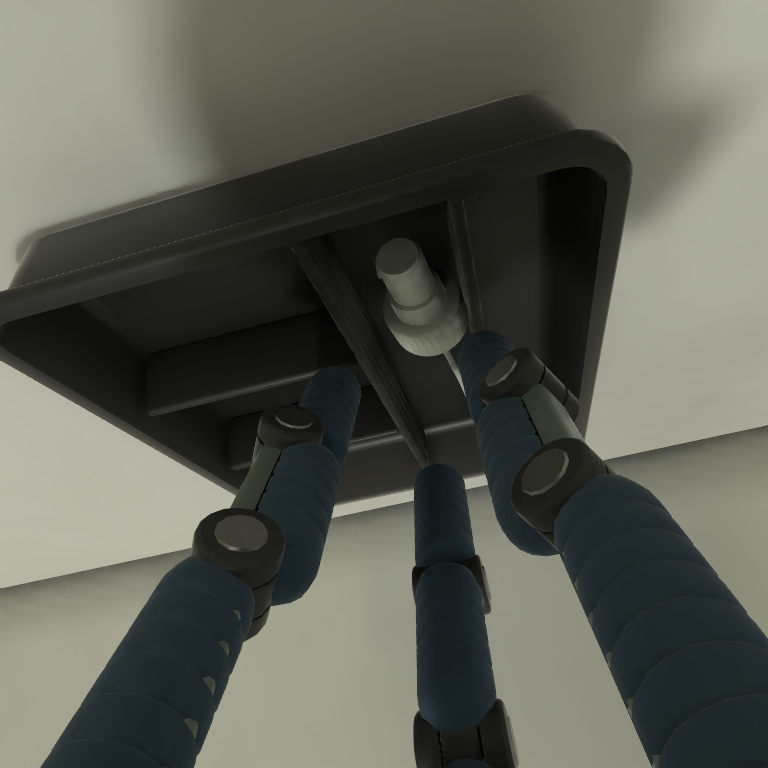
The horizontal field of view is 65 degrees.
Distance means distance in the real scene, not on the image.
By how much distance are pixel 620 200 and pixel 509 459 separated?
2.67 inches

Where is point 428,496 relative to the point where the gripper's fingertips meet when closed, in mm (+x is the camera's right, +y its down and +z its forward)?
(3, 19, 4)

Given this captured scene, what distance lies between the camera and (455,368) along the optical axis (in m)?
0.224

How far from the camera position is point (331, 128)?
14.1cm

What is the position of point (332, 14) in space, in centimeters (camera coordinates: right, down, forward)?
(-1.0, -7.3, 11.8)

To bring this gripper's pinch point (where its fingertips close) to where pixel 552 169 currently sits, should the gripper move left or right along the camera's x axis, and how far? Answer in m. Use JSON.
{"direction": "right", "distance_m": 0.024}

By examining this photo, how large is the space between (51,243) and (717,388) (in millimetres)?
311

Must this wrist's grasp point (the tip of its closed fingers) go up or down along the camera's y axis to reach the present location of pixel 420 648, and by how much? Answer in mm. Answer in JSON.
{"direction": "down", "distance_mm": 43}

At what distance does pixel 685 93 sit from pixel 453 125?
0.060m

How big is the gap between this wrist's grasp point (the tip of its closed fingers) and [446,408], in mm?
120

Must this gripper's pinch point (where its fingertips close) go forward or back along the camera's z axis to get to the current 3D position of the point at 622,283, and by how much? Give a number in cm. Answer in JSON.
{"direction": "forward", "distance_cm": 4.9}

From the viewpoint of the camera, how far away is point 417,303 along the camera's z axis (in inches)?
6.59

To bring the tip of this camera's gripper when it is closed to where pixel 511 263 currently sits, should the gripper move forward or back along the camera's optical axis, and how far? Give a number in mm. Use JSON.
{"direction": "forward", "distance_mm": 25}

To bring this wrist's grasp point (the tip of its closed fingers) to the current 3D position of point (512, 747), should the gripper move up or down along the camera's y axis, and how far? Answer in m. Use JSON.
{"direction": "down", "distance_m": 0.054}

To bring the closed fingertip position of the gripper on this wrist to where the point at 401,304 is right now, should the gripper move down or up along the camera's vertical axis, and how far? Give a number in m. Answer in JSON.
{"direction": "up", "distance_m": 0.036}

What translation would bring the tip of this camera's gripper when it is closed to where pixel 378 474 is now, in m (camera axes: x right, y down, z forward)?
(-0.013, 0.032, 0.135)

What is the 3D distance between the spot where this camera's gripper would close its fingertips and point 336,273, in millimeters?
50

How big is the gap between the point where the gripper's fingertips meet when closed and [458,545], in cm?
3.2

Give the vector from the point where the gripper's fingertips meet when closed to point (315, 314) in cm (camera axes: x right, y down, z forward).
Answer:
(-3.3, -3.6, 3.1)

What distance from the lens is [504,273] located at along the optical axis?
7.70 inches
